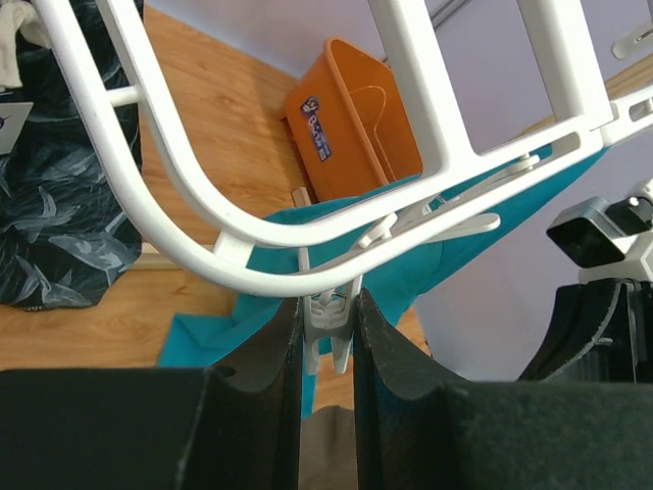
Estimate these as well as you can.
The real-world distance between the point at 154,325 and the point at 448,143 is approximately 0.403 m.
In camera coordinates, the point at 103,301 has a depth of 0.400 m.
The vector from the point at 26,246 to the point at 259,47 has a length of 0.626 m.
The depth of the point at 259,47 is 0.792 m.
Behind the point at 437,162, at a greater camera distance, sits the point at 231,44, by 0.639 m.
